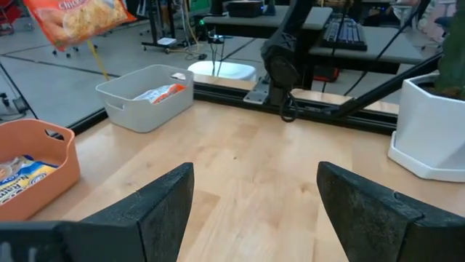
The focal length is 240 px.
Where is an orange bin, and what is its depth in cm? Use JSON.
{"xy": [26, 139], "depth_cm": 39.2}
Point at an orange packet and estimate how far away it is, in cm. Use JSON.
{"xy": [73, 20], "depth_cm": 36.6}
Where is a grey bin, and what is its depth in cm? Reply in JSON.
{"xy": [138, 115], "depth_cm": 47.5}
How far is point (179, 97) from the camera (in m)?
0.549
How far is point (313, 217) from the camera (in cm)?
32.5
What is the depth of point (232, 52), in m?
3.550
